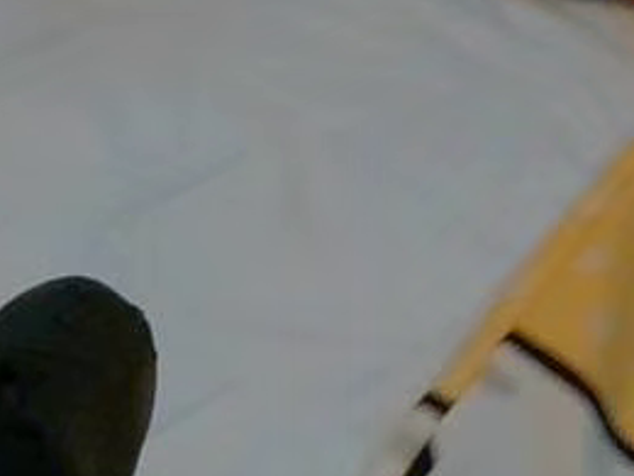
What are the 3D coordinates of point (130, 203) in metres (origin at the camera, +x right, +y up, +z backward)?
(-0.068, 0.012, -0.373)

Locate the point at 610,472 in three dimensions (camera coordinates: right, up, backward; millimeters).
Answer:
(78, -62, -257)

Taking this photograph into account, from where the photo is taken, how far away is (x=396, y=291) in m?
0.326

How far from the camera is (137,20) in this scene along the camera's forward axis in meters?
0.475

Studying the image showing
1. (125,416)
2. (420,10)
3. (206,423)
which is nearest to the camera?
(125,416)

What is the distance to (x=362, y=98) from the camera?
16.31 inches

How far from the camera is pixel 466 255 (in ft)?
1.096

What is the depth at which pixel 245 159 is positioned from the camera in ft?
1.272

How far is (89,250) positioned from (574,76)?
0.211m

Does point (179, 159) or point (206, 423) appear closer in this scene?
point (206, 423)

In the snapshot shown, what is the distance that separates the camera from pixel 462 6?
46.7 centimetres

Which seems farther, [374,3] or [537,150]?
[374,3]

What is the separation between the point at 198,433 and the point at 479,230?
0.392 ft

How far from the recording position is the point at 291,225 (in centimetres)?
35.7

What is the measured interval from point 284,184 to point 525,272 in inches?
4.30

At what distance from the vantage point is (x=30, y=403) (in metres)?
0.078

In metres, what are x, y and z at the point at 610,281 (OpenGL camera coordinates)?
(0.089, -0.014, -0.295)

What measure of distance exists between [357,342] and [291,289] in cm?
3.5

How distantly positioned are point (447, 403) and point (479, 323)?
0.122 feet

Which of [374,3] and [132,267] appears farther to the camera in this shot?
[374,3]

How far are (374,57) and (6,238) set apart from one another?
0.572 ft

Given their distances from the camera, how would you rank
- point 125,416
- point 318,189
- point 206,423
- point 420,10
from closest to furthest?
point 125,416 → point 206,423 → point 318,189 → point 420,10

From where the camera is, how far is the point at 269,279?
1.108ft
